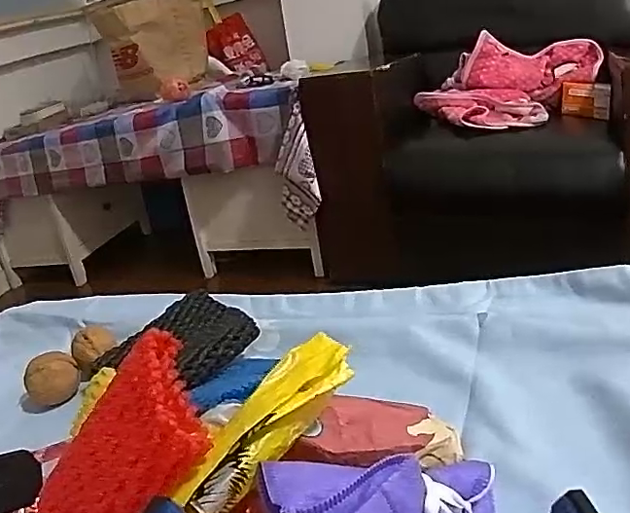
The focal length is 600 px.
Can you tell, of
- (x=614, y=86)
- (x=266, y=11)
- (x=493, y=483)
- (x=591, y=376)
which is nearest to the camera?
(x=493, y=483)

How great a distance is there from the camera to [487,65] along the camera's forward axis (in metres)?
1.458

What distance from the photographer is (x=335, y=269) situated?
5.044 feet

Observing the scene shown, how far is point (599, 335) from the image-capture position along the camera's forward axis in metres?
0.310

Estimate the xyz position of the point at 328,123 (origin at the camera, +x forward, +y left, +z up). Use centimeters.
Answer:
(137.2, -2.7, 31.1)

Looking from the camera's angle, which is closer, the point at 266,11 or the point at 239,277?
the point at 239,277

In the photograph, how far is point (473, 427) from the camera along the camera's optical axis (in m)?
0.277

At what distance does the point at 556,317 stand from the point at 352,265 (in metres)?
1.179

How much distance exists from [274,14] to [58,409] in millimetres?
1964

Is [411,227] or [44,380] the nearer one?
[44,380]

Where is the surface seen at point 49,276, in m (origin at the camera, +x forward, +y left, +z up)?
(2.079, 0.991, -0.048)

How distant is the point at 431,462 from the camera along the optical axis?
0.774ft

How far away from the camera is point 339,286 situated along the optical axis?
1.544 meters

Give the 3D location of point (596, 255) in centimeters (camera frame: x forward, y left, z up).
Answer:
(124.4, -62.9, 1.7)

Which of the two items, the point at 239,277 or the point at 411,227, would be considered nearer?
the point at 411,227

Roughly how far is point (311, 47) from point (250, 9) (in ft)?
1.074

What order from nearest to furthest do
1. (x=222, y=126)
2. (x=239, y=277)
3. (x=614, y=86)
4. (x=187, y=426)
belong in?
(x=187, y=426) → (x=614, y=86) → (x=222, y=126) → (x=239, y=277)

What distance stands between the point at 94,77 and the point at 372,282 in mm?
1688

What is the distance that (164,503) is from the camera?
0.346 feet

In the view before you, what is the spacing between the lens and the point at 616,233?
1.207m

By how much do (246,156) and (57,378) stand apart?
1.204 meters

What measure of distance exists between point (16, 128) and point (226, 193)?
993 millimetres

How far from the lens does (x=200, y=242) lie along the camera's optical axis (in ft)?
5.694
